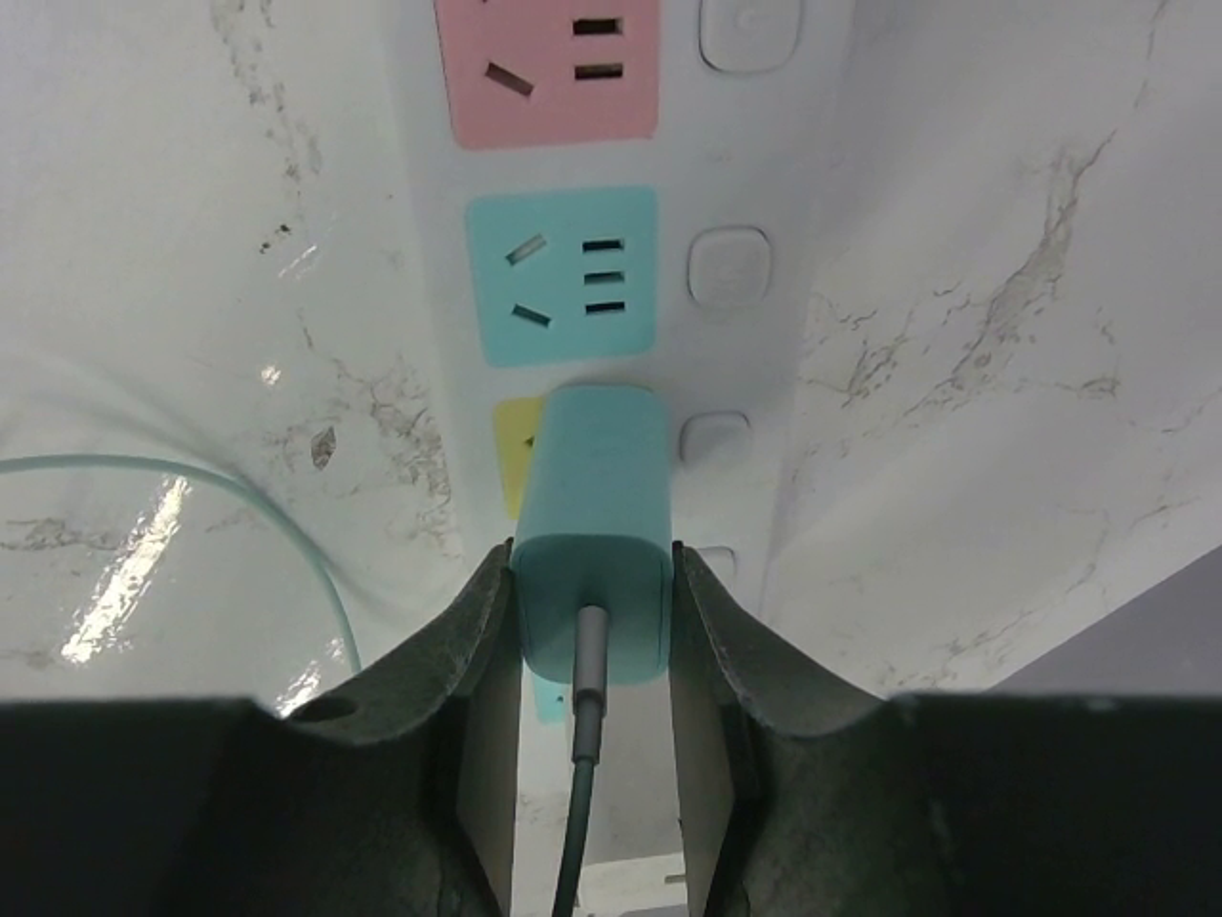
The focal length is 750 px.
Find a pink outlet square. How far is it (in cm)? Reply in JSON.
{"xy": [541, 71], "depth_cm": 13.9}
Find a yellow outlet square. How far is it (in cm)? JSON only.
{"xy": [516, 419], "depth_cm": 18.8}
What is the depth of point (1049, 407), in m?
0.217
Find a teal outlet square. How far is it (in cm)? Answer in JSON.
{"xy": [562, 258], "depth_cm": 16.3}
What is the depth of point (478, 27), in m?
0.133
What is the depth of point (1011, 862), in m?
0.030
